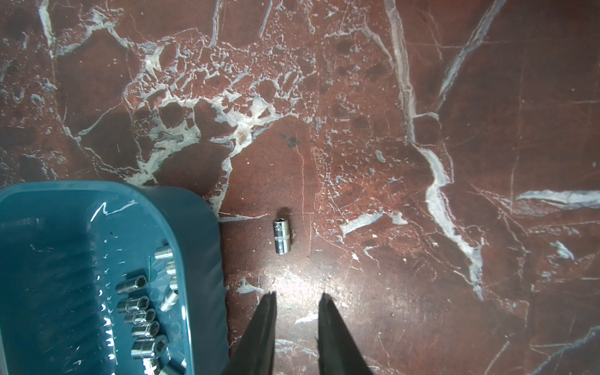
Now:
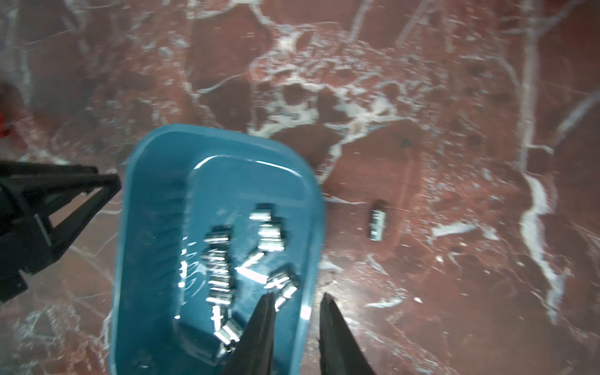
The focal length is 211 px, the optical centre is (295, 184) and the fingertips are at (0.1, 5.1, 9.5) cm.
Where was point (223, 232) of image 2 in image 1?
[133, 278]
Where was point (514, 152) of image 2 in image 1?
[402, 127]
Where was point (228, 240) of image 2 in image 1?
[139, 286]
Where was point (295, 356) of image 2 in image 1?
out of view
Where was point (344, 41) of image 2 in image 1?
[208, 46]
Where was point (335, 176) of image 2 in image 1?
[233, 192]
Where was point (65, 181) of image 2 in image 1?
out of view
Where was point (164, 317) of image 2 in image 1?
out of view
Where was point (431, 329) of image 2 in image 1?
[364, 332]
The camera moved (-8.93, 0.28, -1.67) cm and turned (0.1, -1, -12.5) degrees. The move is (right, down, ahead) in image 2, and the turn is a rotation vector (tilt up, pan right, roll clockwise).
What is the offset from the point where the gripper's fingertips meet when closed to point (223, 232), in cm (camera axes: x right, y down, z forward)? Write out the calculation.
Match in image 1: (133, 278)
Lens distortion: small
Without the rotation = (133, 278) rotated by (-0.1, 1, 12.5) degrees = (122, 241)
Shift in x = 122 - 223 = -101 px
Pixels from centre = 122 - 295 = -173 px
Depth = (focal length · move right - pixels from centre · move ahead) / shift = (211 · (-8.93) - (-173) · (-1.67)) / (-101) = (-1884.23 - 288.91) / (-101) = -2173.14 / (-101) = 21.5 cm
Right of the camera ≈ -7.3 cm
Down from the camera ≈ 4.5 cm
From the fingertips = (right, down, depth) - fingertips = (-7.3, 4.5, 21.5) - (0.1, 5.1, 9.5) = (-7.4, -0.6, 12.0) cm
Between the fingers? no
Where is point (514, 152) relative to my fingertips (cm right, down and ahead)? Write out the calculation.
Match in image 1: (402, 127)
Lens distortion: small
Without the rotation = (402, 127) rotated by (-0.1, 1, 12.5) degrees = (417, 152)
Shift in x = 417 - 514 = -97 px
Pixels from centre = 417 - 295 = 122 px
Depth = (focal length · move right - pixels from centre · move ahead) / shift = (211 · (-8.93) - 122 · (-1.67)) / (-97) = (-1884.23 - (-203.74)) / (-97) = -1680.49 / (-97) = 17.3 cm
Right of the camera ≈ 18.1 cm
Down from the camera ≈ -2.4 cm
From the fingertips = (right, down, depth) - fingertips = (18.1, -2.4, 17.3) - (0.1, 5.1, 9.5) = (18.0, -7.5, 7.8) cm
Between the fingers? no
